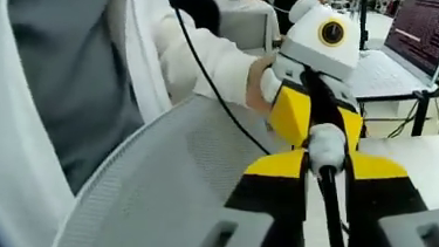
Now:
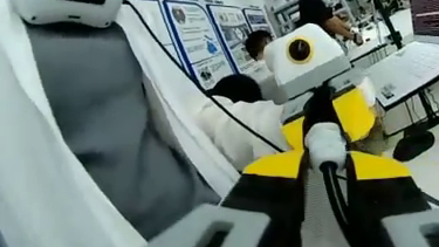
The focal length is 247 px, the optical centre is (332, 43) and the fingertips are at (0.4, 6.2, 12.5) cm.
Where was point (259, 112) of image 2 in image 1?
[222, 52]
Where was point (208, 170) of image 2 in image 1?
[143, 88]
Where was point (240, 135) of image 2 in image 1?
[190, 64]
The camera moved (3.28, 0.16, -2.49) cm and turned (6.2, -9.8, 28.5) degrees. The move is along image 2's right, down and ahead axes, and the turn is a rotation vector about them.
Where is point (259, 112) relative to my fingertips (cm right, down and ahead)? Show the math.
Same point in image 1: (222, 52)
Lens distortion: too large to triangulate
Estimated depth ≈ 34.4 cm
Right of the camera ≈ -10.8 cm
Down from the camera ≈ 10.3 cm
Offset = (right, down, depth) - fingertips = (-10.8, 10.3, 34.4) - (0.4, 6.2, 12.5) = (-11.2, 4.1, 21.9) cm
Between the fingers? no
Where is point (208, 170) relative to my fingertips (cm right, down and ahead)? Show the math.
Same point in image 1: (143, 88)
Lens distortion: too large to triangulate
Estimated depth ≈ 24.7 cm
Right of the camera ≈ -15.1 cm
Down from the camera ≈ 15.6 cm
Offset = (right, down, depth) - fingertips = (-15.1, 15.6, 24.7) - (0.4, 6.2, 12.5) = (-15.5, 9.4, 12.2) cm
Between the fingers? no
